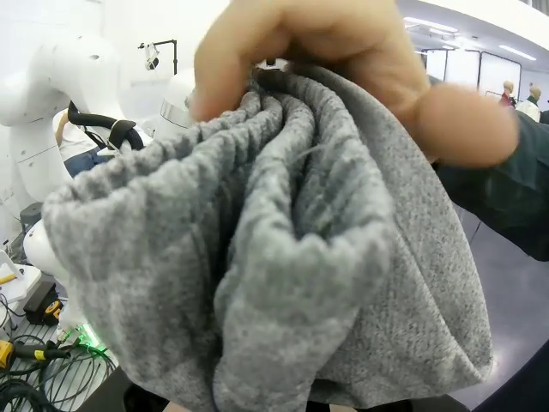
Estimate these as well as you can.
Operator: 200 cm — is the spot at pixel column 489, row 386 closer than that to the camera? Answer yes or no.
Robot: yes
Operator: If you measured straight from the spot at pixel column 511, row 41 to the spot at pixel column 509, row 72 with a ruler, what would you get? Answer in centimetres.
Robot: About 65.6 cm apart.
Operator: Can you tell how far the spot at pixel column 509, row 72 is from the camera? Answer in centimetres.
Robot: About 372.6 cm.
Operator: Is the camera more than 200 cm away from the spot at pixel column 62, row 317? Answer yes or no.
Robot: no
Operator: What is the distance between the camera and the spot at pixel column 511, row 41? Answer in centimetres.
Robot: It's about 320.1 cm away.
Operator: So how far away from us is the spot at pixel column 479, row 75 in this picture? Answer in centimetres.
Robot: Roughly 399.0 cm.
